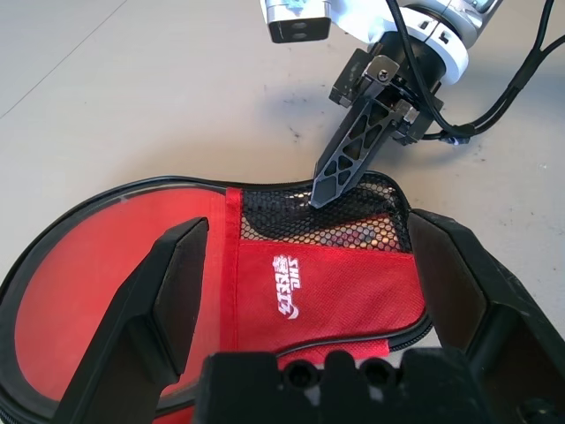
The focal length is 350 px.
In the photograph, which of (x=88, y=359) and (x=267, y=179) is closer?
(x=88, y=359)

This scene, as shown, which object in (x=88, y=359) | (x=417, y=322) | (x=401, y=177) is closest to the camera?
(x=88, y=359)

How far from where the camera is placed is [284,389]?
59 millimetres

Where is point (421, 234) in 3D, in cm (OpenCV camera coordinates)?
(4.4, 0.7, 11.1)

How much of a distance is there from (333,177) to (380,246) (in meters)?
0.053

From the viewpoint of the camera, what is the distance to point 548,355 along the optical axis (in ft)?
0.210

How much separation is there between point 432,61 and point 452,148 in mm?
90

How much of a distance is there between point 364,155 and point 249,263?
0.328 ft

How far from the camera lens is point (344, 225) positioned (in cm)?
23.2

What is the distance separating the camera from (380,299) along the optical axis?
19.9cm

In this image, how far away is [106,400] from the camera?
0.212 feet

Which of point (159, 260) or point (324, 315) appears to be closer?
point (159, 260)

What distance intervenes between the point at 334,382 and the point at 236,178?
24.4 cm

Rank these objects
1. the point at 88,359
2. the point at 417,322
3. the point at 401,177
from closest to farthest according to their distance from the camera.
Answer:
the point at 88,359
the point at 417,322
the point at 401,177

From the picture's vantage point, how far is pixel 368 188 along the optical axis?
0.791 feet

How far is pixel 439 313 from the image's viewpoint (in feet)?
0.317

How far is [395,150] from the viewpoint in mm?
287

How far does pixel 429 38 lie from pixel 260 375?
0.218 m

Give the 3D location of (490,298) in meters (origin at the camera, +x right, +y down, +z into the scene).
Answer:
(0.045, 0.018, 0.075)

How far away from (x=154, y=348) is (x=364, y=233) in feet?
0.552

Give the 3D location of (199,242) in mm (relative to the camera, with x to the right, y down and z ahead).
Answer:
(-27, 9, 116)

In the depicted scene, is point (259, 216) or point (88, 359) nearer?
point (88, 359)

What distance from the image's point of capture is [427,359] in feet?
0.204
